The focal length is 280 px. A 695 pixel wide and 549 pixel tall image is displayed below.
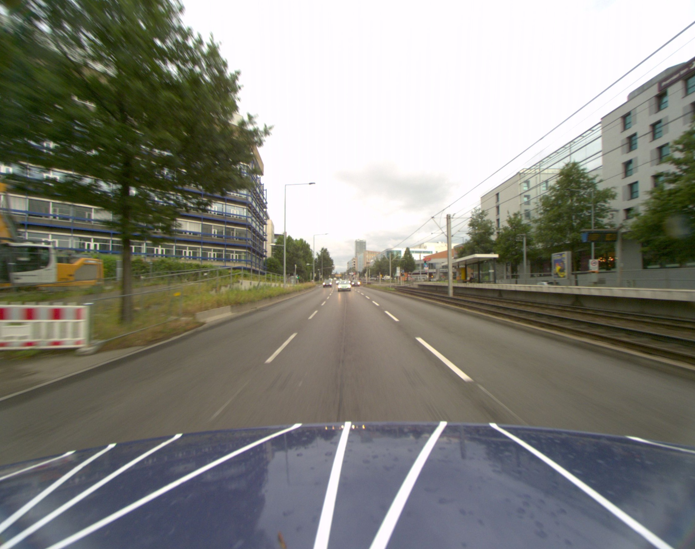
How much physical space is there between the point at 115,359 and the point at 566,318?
1536 centimetres

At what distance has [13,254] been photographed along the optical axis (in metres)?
11.5

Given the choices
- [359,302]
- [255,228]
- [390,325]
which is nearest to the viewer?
[390,325]

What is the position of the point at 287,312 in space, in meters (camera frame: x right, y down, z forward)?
(-3.19, 2.01, 14.96)

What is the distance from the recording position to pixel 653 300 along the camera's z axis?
440 inches

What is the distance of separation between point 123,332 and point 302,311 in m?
8.15

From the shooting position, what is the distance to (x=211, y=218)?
45003 millimetres

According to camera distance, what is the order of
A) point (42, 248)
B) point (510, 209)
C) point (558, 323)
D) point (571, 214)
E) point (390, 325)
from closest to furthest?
point (390, 325)
point (558, 323)
point (42, 248)
point (571, 214)
point (510, 209)

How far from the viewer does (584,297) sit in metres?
15.5

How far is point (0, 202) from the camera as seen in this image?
1209 centimetres

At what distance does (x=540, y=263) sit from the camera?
53.8m

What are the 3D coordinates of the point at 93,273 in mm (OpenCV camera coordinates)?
(-13626, -25, 15210)

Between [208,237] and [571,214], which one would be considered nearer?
[571,214]

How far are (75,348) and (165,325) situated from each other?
2.61m

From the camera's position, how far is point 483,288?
26016 millimetres

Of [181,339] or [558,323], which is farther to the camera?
[558,323]

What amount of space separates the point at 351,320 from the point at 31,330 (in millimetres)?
8935

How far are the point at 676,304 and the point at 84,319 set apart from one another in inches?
754

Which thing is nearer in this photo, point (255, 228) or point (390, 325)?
point (390, 325)

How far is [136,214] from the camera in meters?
7.43

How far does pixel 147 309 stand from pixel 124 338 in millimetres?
3493

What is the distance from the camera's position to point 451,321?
1023 centimetres

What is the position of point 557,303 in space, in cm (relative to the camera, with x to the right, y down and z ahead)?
(1315, 180, 1759)
